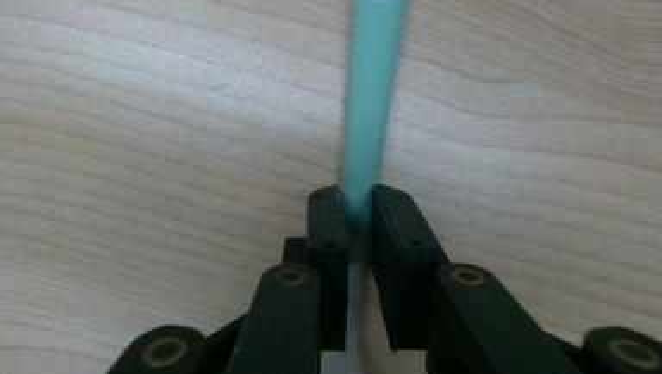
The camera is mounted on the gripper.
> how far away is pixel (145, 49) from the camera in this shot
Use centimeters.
10
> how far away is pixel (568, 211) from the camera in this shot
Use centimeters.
11
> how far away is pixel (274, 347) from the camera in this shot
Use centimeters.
5
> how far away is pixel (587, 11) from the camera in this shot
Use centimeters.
11
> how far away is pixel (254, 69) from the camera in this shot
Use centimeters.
11
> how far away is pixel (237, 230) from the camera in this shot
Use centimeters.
11
